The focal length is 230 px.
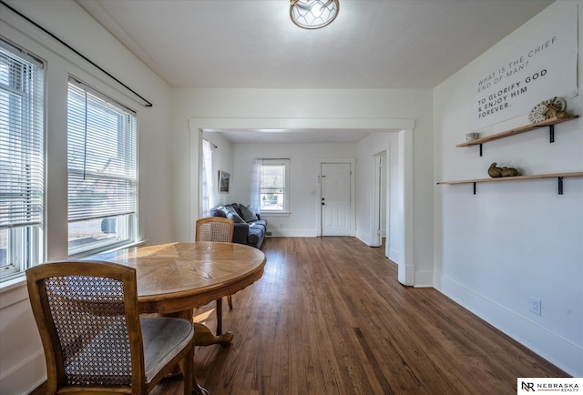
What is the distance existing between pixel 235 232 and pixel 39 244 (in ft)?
8.66

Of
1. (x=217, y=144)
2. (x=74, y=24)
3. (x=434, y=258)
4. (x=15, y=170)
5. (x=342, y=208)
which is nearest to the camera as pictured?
(x=15, y=170)

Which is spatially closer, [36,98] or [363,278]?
[36,98]

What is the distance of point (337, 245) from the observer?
505 centimetres

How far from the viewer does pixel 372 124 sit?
2.86 m

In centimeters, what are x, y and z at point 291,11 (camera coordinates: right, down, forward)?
(0, -123, 150)

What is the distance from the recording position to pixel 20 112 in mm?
1304

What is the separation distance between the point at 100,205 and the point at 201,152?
1.34 meters

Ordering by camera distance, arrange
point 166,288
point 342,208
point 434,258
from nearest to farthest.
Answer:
point 166,288 → point 434,258 → point 342,208

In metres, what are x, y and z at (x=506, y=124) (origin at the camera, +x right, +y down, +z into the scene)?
(1.85, -0.63, 1.96)

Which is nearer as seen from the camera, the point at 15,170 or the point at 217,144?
the point at 15,170

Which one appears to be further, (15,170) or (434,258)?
(434,258)

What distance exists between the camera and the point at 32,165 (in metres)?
1.36

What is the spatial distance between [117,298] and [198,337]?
1061 millimetres

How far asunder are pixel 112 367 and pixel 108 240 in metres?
1.51

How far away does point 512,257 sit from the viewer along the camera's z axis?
1907 millimetres

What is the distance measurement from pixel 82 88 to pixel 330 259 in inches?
146

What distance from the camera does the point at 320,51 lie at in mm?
2111

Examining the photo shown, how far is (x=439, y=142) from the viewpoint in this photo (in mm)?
2801

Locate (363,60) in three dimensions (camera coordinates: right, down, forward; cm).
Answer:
(71, -136, 226)

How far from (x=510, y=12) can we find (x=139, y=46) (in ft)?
9.85

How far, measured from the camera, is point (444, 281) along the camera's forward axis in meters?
2.69

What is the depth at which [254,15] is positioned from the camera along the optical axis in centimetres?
169
